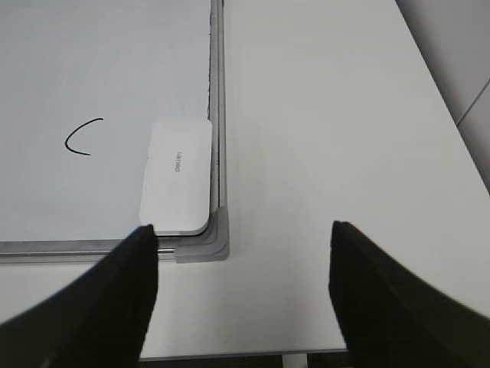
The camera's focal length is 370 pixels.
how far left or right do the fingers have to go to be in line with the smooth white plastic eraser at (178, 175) 5.7 cm left
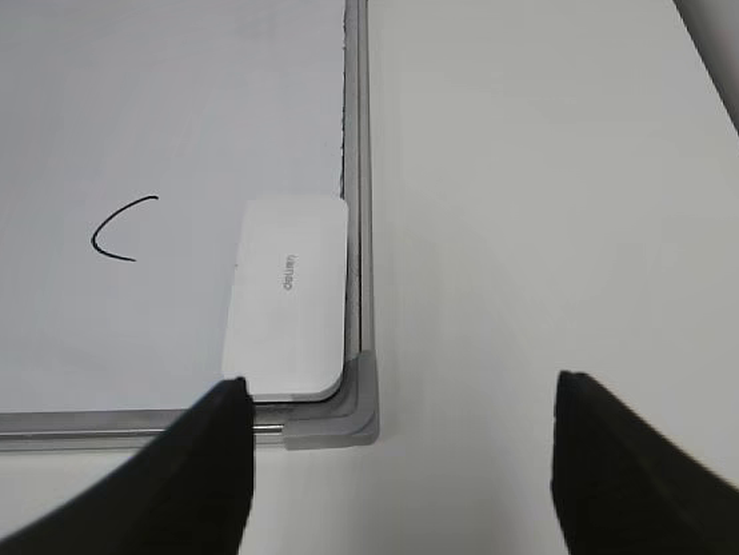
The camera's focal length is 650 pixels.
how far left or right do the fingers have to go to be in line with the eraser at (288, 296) 5.7 cm left
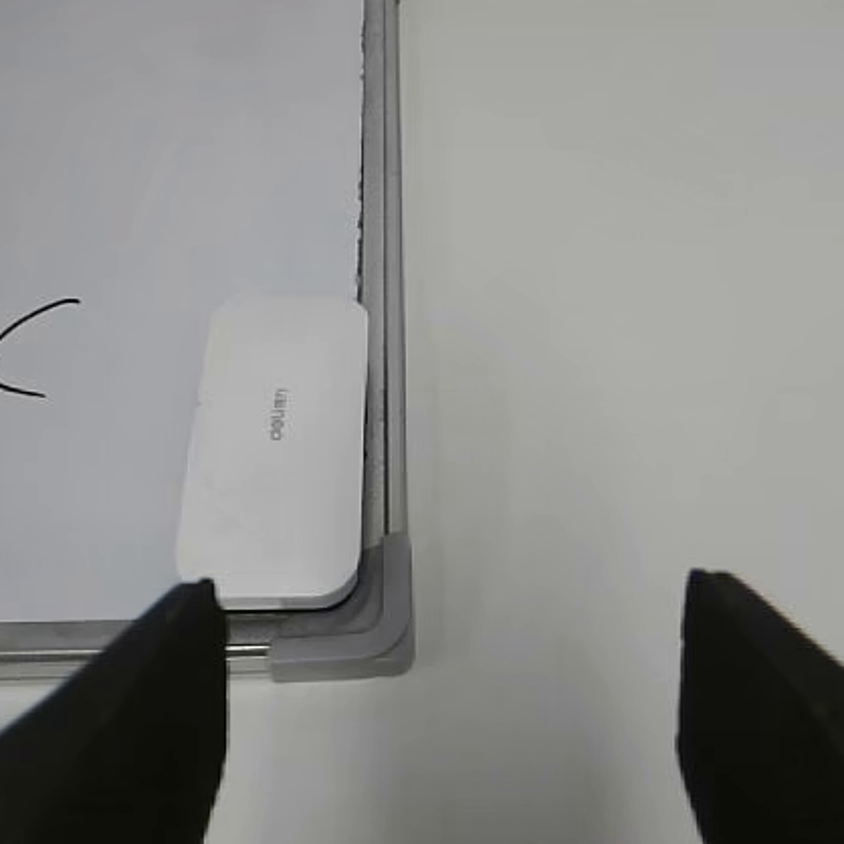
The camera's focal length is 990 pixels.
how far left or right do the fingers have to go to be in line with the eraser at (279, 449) 5.7 cm left
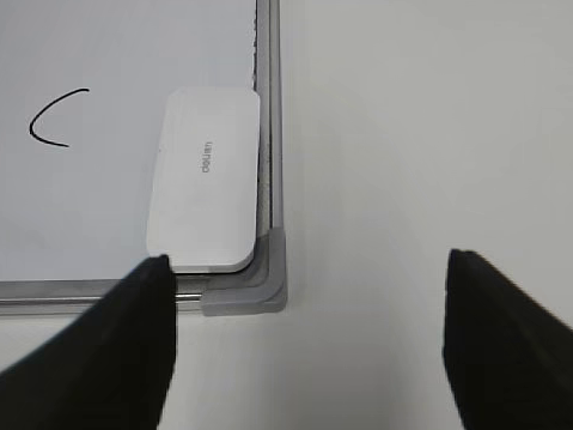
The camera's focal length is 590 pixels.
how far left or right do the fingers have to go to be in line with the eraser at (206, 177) 5.8 cm left
